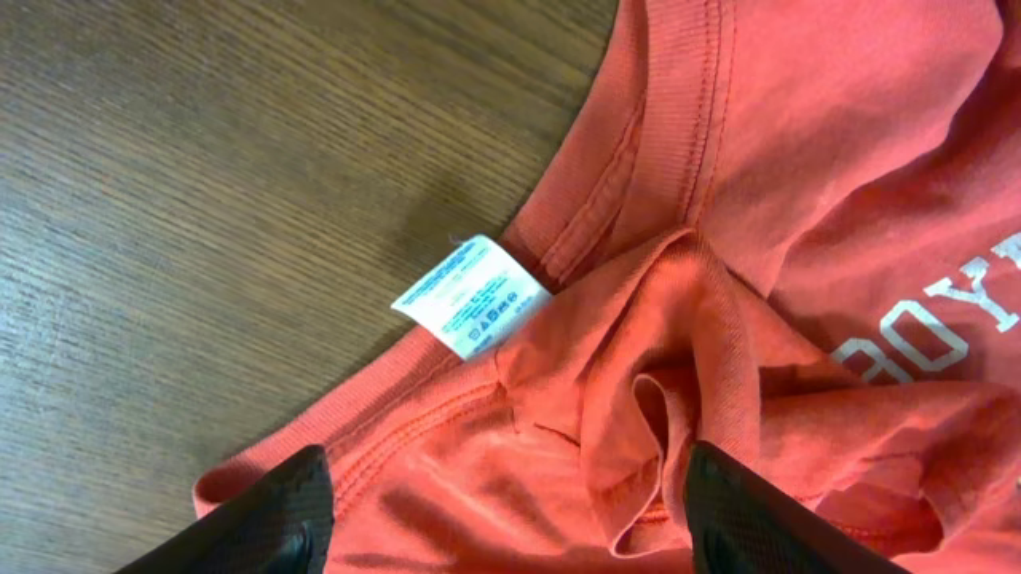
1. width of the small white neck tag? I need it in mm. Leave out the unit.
33
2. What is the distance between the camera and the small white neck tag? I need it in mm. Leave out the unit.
154
